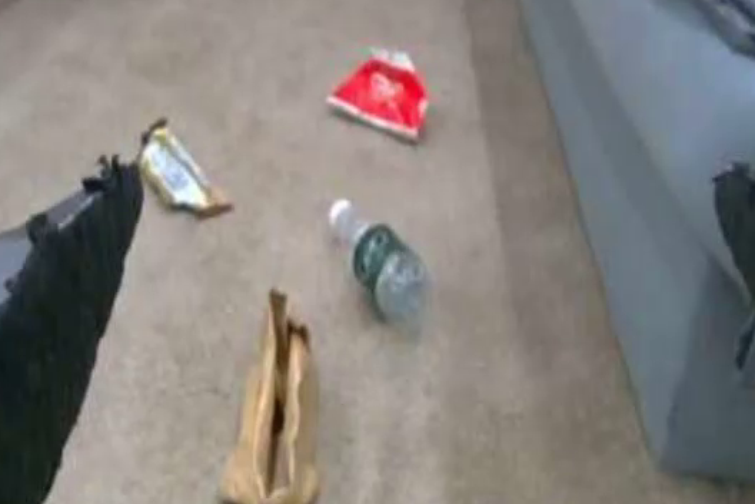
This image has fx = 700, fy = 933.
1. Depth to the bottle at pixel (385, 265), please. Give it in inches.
about 28.9 in
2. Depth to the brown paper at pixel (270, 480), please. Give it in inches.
about 22.1 in
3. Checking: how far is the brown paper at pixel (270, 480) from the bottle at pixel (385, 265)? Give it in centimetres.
about 22.9 cm
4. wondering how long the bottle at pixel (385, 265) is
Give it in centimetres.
about 15.2 cm
